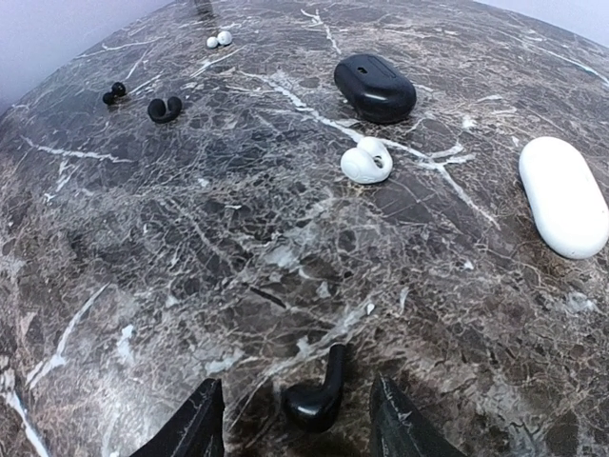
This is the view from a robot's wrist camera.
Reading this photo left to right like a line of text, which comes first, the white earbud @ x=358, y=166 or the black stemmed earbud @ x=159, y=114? the black stemmed earbud
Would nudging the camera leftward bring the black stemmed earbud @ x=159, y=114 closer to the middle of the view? yes
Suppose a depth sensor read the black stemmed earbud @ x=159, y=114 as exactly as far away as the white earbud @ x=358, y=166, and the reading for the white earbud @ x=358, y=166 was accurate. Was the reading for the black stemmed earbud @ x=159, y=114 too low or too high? too low
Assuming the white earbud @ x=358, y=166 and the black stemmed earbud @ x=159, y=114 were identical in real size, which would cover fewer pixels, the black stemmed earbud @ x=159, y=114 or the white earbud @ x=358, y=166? the black stemmed earbud
